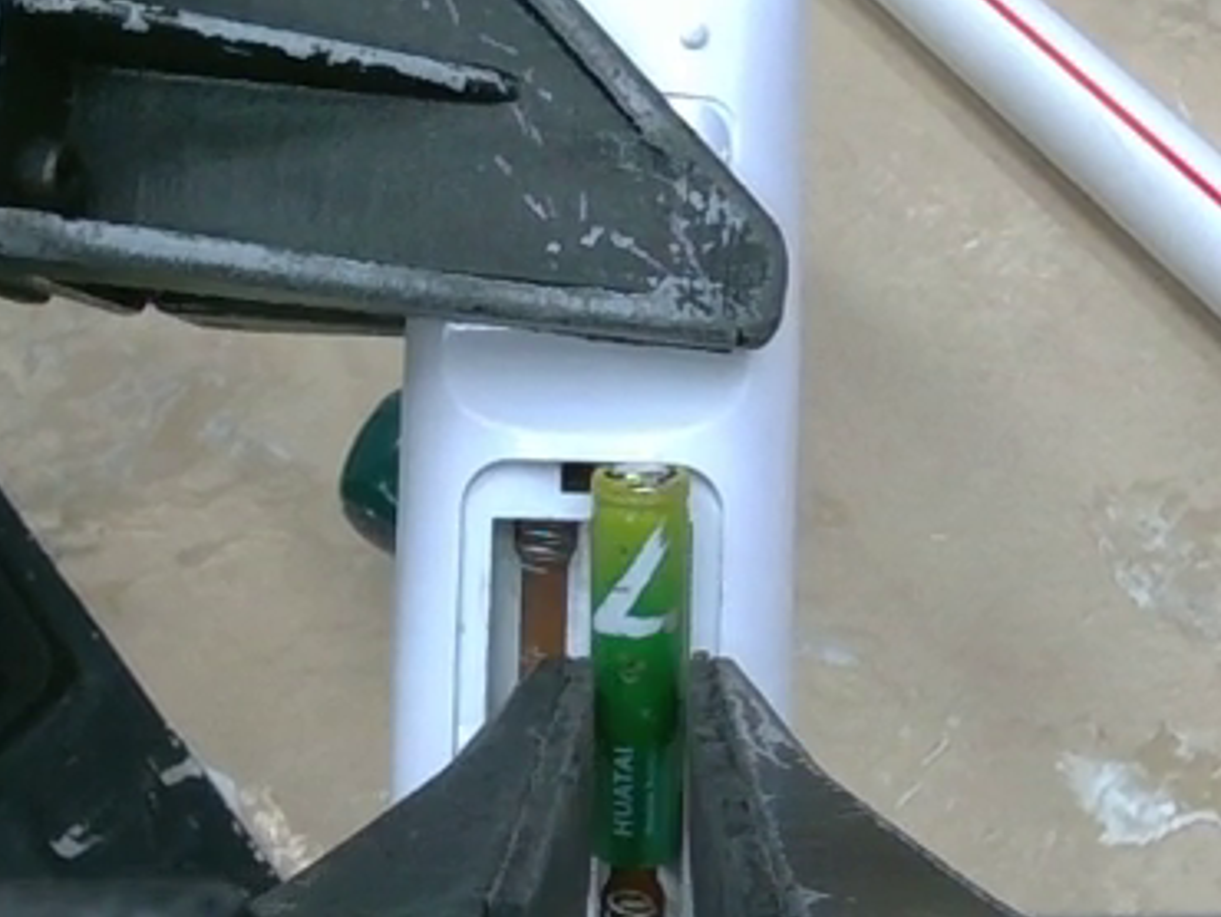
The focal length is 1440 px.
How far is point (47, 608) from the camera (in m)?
0.36
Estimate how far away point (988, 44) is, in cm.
32.4
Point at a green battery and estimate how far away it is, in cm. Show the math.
Position in the image: (641, 496)
Edges: (638, 466), (638, 865)
Span in pixels = 865 - 466 = 399 px
Actual span ~ 4.2 cm
Depth = focal length * actual span / span in pixels = 1440 * 4.2 / 399 = 15.2 cm
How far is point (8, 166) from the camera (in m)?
0.14
